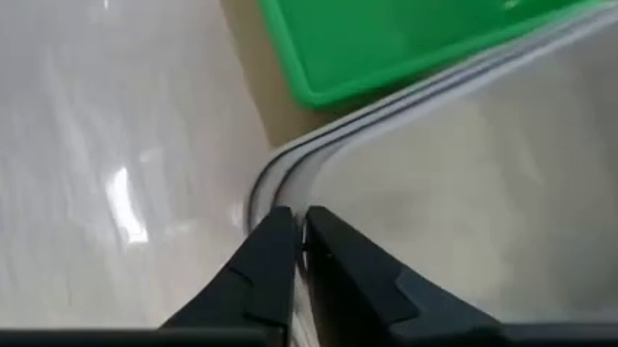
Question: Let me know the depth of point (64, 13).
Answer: It's about 0.391m away.

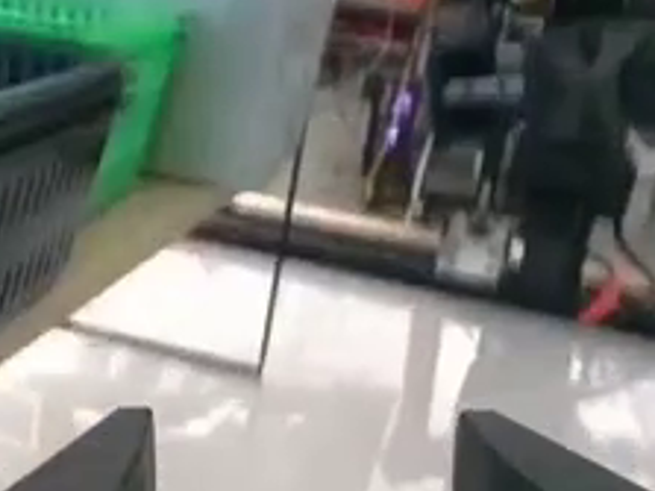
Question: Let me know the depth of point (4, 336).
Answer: It's about 0.246m away.

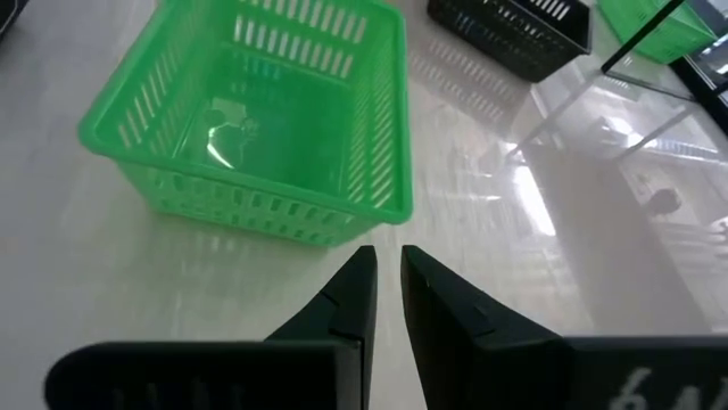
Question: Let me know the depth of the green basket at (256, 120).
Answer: It's about 0.218m away.

